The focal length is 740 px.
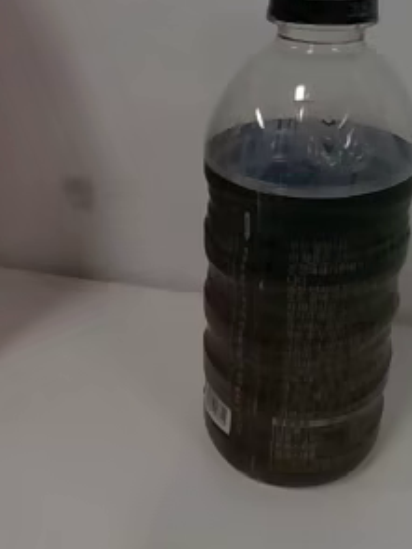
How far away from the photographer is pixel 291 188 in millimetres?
215

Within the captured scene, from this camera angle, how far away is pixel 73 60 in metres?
0.36

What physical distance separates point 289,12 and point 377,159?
4.9cm

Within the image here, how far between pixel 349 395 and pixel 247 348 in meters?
0.04

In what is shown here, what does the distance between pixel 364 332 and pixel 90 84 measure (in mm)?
196

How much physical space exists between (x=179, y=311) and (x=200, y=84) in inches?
4.50

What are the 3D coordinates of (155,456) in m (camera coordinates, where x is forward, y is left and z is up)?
(0.288, 0.020, -0.072)

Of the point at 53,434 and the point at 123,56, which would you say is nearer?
the point at 53,434

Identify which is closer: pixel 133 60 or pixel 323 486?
pixel 323 486

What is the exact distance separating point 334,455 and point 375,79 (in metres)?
0.13

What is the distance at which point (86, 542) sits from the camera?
0.824ft

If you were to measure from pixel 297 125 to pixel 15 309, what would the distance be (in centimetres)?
21.8

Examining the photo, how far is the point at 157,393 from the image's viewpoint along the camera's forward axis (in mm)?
323

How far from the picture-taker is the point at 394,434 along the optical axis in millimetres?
299

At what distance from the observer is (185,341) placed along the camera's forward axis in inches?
14.10

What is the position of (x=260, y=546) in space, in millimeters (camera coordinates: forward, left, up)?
(250, -19, -94)

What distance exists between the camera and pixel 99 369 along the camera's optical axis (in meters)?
0.34

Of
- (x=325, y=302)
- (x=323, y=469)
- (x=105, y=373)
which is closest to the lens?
(x=325, y=302)

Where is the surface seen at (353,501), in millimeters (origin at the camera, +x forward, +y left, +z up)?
(268, -54, -84)

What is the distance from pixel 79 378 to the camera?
1.086 ft

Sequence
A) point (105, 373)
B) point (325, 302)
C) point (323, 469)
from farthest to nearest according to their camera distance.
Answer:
point (105, 373) > point (323, 469) > point (325, 302)

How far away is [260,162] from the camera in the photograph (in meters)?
0.22

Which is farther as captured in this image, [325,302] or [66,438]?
[66,438]
